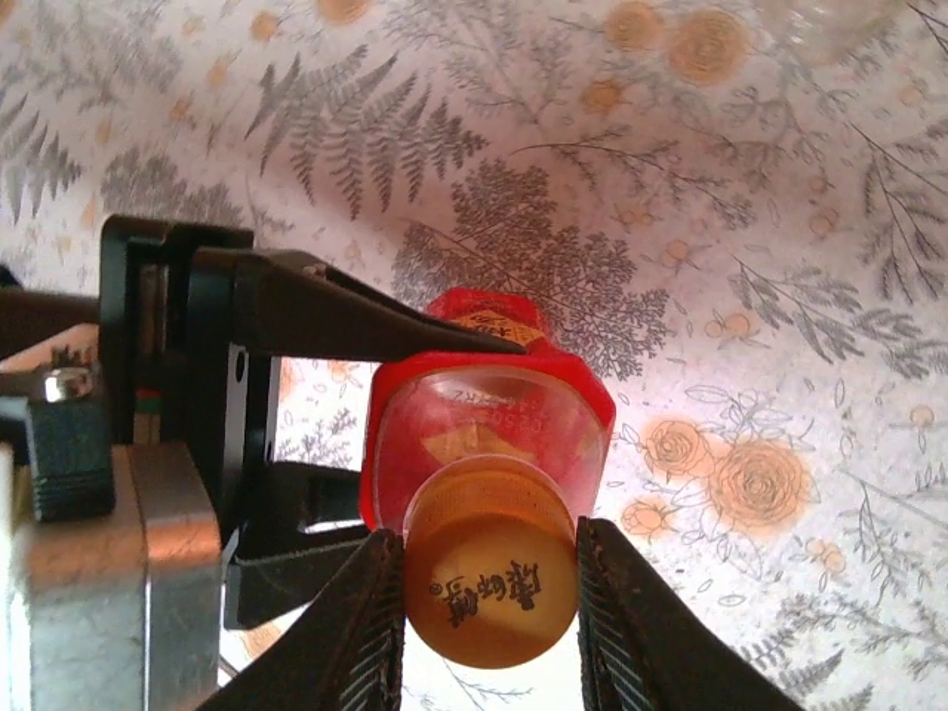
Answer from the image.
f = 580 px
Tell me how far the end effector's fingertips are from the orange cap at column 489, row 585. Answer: 5 millimeters
